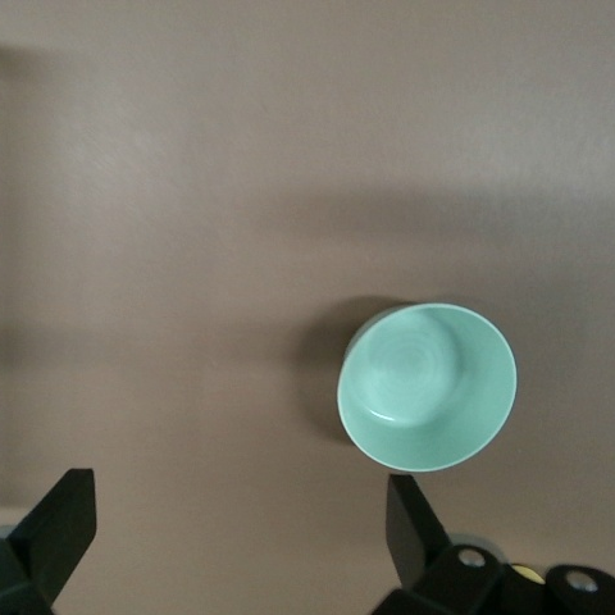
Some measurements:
How far away from the fingertips is the pale mint-green bowl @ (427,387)?
A) 25 centimeters
B) 35 centimeters
A)
